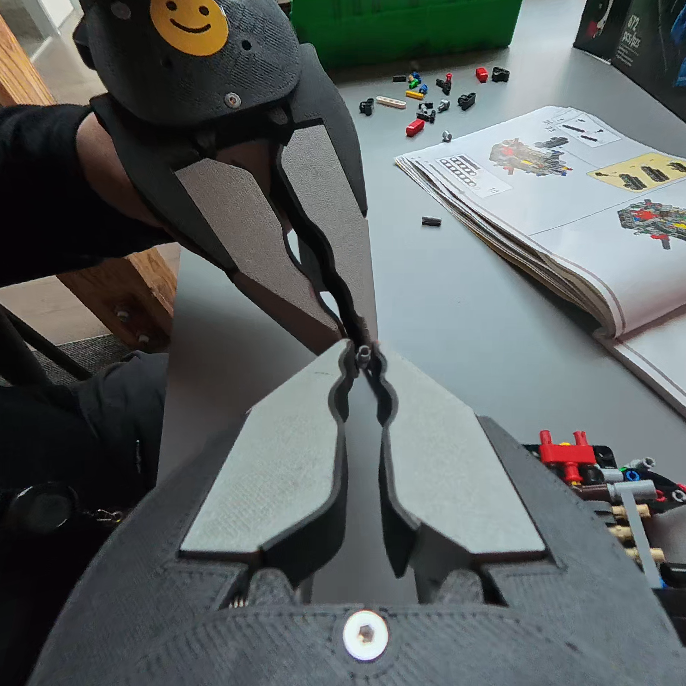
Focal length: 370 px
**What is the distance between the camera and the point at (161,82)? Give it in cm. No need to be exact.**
I'd estimate 14 centimetres.

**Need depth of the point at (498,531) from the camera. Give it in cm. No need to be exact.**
6 centimetres or so.

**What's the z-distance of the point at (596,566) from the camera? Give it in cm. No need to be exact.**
Around 6 centimetres.

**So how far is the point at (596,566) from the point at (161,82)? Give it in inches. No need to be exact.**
It's about 7 inches.

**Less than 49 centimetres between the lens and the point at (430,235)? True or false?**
true

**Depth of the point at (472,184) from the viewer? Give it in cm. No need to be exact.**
Depth: 34 centimetres.

